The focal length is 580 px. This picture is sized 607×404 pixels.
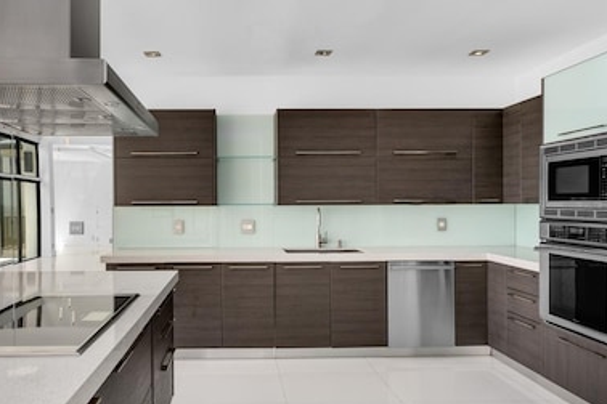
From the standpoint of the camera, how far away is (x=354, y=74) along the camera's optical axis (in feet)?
17.8

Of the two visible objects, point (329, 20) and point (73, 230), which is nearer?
point (329, 20)

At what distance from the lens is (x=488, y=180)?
5242mm

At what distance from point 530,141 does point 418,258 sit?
1.25m

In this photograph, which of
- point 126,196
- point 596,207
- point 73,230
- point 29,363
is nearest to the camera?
point 29,363

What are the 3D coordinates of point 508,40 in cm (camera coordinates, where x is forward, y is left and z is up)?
(446, -147, 117)

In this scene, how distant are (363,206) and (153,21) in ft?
8.53

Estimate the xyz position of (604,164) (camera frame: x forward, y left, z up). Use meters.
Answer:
(3.33, -1.59, 0.20)

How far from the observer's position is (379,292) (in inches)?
191

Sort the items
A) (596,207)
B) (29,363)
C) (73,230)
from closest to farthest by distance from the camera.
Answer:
(29,363)
(596,207)
(73,230)

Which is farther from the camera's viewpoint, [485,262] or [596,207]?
[485,262]

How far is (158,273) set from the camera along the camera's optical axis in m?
3.35

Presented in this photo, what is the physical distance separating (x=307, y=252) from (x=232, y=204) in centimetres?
82

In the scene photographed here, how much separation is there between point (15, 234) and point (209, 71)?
5.49 m

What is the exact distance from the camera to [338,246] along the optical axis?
5.42 metres

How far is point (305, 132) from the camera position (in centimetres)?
505

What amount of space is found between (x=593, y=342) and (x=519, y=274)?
0.95 m

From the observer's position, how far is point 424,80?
560 centimetres

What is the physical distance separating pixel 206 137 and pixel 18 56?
2989 millimetres

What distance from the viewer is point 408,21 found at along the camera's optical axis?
3.91 metres

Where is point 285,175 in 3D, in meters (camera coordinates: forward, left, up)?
(5.04, 0.17, 0.23)

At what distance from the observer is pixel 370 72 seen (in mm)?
5395

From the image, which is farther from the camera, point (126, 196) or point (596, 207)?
point (126, 196)
